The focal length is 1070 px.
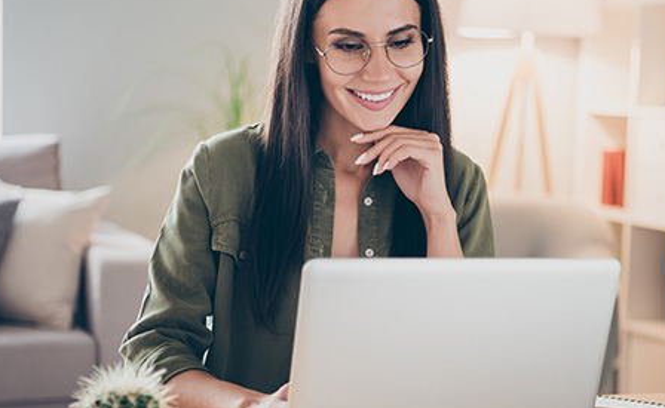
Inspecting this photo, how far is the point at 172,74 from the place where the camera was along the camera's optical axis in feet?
12.3

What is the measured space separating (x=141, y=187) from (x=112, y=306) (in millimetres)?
927

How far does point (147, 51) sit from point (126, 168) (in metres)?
0.41

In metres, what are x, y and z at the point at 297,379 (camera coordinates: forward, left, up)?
(0.96, 0.03, -0.16)

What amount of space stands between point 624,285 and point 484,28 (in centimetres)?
106

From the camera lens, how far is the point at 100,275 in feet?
9.45

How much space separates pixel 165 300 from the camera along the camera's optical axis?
1.43 m

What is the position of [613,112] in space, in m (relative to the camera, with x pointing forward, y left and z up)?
(3.89, -1.04, 0.34)

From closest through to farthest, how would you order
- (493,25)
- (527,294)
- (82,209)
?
(527,294)
(82,209)
(493,25)

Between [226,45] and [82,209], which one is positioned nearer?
[82,209]

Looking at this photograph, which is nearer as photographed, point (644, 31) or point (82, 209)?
point (82, 209)

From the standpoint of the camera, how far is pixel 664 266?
12.6 feet

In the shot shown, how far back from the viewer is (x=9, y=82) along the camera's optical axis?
3599 millimetres

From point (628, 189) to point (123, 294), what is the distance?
1879 millimetres

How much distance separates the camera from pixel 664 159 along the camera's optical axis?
357 centimetres

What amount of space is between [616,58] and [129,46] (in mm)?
1793

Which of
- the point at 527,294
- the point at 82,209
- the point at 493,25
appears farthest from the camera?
the point at 493,25

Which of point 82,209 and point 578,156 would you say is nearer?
point 82,209

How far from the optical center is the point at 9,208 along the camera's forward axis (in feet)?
9.80

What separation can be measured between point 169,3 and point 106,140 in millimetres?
523

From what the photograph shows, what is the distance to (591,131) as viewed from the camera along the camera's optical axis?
4.09 m

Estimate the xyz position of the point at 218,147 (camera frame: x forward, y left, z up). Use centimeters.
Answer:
(156, 16, 8)

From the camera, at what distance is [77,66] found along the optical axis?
365 cm
